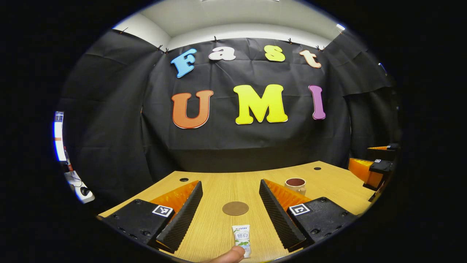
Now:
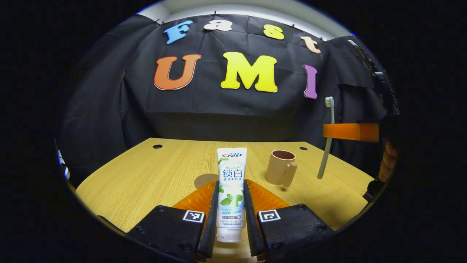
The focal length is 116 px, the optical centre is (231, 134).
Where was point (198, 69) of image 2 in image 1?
[213, 106]
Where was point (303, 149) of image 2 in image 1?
[317, 169]
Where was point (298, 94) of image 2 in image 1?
[307, 118]
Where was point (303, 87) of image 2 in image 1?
[310, 110]
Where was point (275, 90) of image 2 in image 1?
[285, 119]
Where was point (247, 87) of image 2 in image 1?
[260, 120]
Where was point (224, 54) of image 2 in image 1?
[235, 89]
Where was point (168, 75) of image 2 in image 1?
[185, 113]
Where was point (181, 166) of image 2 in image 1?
[209, 198]
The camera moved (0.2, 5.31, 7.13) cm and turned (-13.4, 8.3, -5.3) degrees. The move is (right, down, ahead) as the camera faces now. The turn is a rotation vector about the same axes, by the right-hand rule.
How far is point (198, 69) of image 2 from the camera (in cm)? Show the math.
In image 1: (213, 106)
Lens distortion: too large to triangulate
Depth by eye ≈ 54.4 cm
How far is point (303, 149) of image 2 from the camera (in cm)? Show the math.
In image 1: (317, 169)
Lens distortion: too large to triangulate
Depth by eye ≈ 60.2 cm
